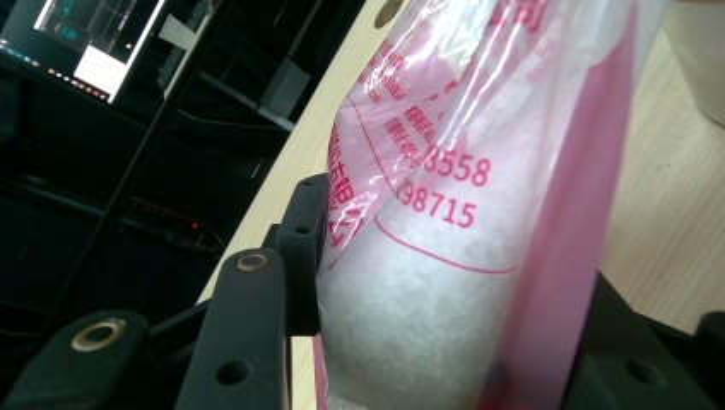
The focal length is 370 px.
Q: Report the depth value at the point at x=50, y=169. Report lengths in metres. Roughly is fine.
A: Around 1.6 m
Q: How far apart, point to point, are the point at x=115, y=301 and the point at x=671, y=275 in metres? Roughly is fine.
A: Around 1.5 m
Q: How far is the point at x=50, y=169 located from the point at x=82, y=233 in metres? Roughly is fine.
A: Around 0.5 m
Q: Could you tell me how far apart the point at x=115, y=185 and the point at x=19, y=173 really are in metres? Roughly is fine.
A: Around 0.3 m
